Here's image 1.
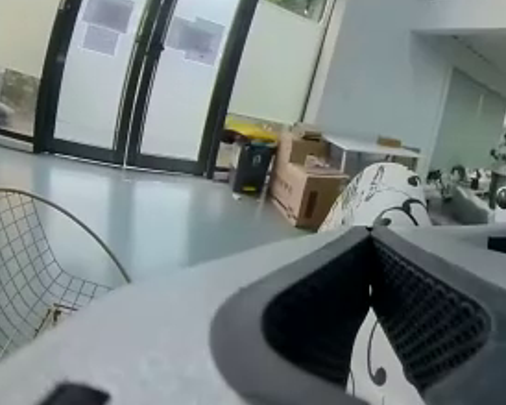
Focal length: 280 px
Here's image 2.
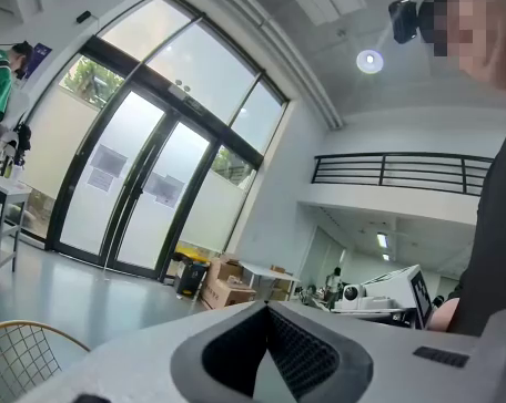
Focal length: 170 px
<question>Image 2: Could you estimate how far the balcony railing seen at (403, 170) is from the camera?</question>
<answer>8 feet</answer>
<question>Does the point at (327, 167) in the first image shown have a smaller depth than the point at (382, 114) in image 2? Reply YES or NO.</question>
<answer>YES</answer>
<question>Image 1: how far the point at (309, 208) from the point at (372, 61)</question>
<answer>6 feet</answer>
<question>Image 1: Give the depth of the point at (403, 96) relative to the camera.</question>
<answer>10 feet</answer>
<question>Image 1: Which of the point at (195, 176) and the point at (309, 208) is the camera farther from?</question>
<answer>The point at (195, 176)</answer>
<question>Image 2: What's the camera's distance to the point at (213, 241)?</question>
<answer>9 feet</answer>
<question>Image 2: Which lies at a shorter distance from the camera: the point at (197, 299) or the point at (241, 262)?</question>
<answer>The point at (197, 299)</answer>
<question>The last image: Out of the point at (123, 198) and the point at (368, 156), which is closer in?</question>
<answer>The point at (123, 198)</answer>
